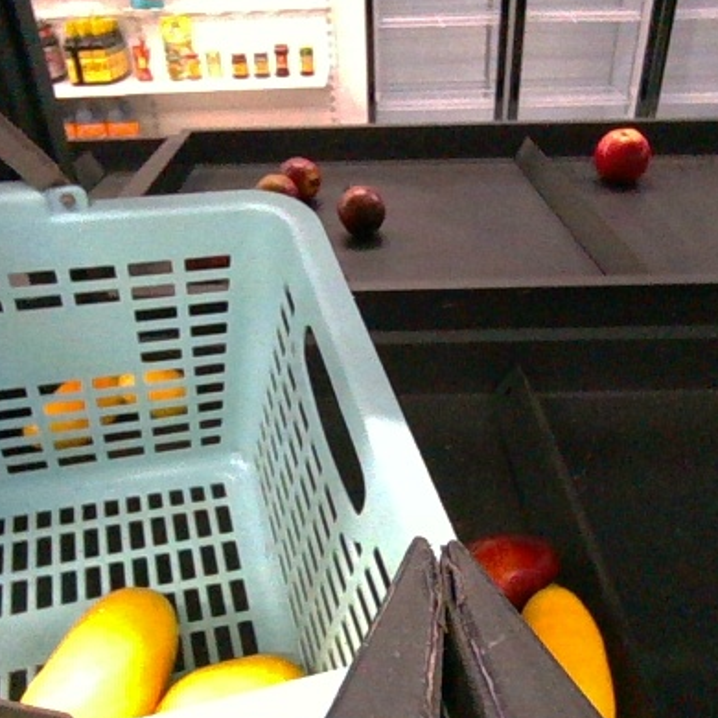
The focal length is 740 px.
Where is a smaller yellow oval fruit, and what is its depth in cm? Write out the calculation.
Pixel: (251, 672)
Edge pixels: (166, 693), (289, 663)
Span in pixels = √((289 - 166)² + (693 - 663)²) = 127 px
Real span ≈ 6.3 cm
Depth = focal length · real span / span in pixels = 740 · 6.3 / 127 = 36.7 cm
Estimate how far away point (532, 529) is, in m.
0.643
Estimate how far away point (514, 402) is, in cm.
76.1
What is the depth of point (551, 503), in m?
0.620
